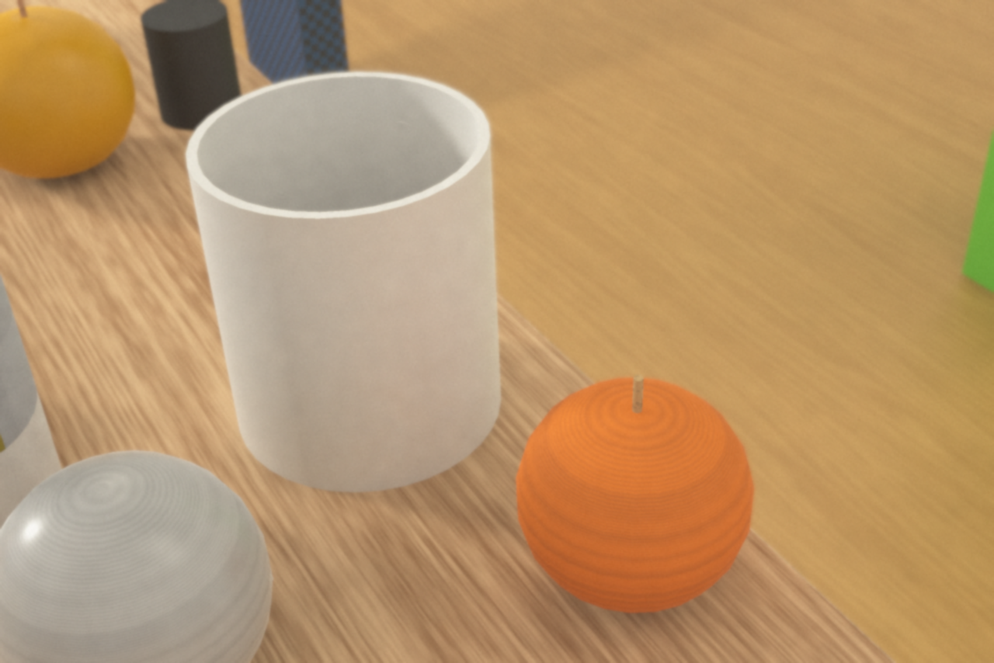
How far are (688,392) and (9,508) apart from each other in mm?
184

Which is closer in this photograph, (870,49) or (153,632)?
(153,632)

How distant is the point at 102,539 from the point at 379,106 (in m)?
0.169

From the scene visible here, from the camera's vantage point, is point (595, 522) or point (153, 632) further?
point (595, 522)

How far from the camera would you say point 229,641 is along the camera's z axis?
294mm

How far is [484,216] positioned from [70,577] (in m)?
0.147

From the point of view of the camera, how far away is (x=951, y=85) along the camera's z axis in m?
2.036

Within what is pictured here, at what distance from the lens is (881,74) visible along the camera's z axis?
81.66 inches

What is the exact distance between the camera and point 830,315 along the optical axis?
1.563 metres

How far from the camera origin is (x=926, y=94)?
201.4 cm

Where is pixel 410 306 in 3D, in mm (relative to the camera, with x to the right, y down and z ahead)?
(-23, -7, 350)

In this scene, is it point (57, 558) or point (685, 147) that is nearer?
point (57, 558)

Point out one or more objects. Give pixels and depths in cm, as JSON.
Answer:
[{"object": "cylinder", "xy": [190, 60], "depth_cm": 55.2}]

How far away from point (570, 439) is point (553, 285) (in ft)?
4.314

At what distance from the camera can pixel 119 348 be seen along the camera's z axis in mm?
445

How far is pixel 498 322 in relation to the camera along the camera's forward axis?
1.477 feet

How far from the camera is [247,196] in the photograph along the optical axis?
397 millimetres

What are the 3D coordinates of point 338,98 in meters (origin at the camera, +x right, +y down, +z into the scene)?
(-0.048, -0.071, 0.397)
